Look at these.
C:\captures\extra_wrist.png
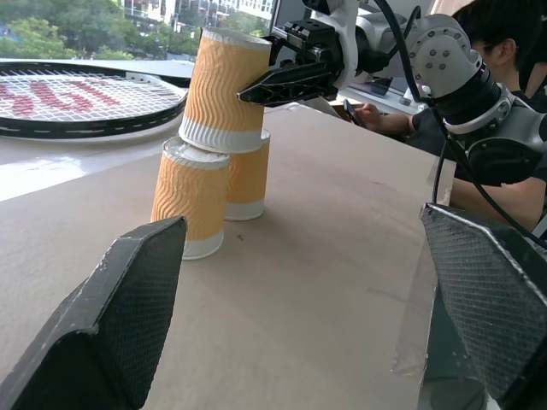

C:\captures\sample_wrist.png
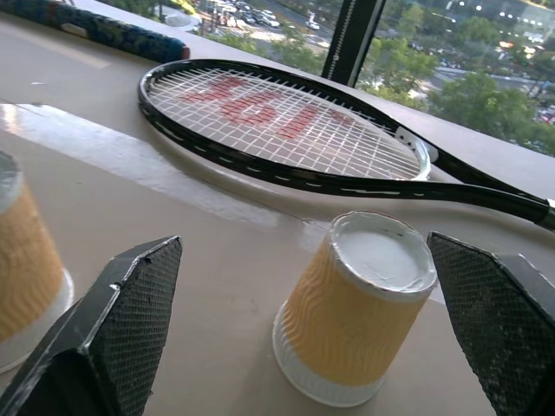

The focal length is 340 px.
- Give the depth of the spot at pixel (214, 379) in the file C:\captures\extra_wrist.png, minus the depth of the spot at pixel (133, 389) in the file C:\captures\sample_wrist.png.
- 10.7 cm
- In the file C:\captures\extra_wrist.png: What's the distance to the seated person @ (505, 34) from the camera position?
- about 84.6 cm
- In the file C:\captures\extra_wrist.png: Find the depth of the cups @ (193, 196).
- about 23.7 cm
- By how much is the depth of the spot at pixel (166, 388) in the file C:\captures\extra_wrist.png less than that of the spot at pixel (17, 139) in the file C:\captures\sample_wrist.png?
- 7.8 cm
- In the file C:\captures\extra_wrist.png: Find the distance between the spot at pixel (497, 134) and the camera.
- about 33.9 cm
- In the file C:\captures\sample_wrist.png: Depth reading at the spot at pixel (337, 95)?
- about 38.5 cm
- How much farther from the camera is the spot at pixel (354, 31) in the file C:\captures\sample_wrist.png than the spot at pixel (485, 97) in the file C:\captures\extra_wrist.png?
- 44.4 cm
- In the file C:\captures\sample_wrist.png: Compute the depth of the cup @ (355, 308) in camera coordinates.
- about 11.8 cm
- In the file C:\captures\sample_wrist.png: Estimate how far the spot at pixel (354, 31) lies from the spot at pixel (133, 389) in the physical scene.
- about 85.6 cm
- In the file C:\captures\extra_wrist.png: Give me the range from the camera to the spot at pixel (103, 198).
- about 28.4 cm
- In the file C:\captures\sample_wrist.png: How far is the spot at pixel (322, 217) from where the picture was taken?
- about 23.6 cm
